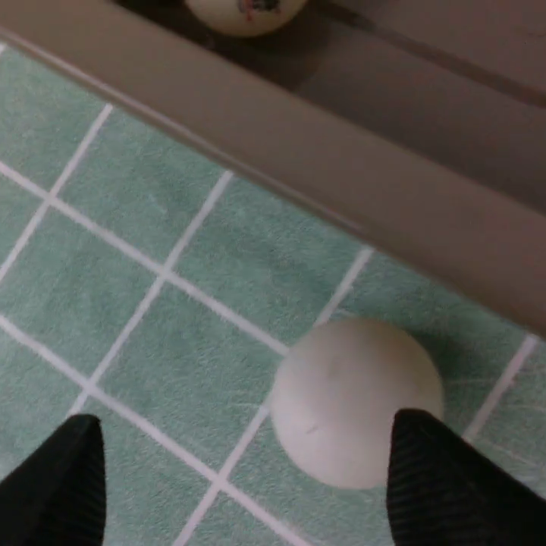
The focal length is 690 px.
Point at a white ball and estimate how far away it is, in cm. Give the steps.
Pixel: (356, 374)
Opposite edges: (296, 463), (408, 334)
Apparent size = √((408 − 296)² + (463 − 334)²) = 171 px
Real size ≈ 4.1 cm
Depth = focal length × real size / apparent size = 690 × 4.1 / 171 = 16.5 cm
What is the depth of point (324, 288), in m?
0.195
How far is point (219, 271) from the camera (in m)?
0.204
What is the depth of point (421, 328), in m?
0.187
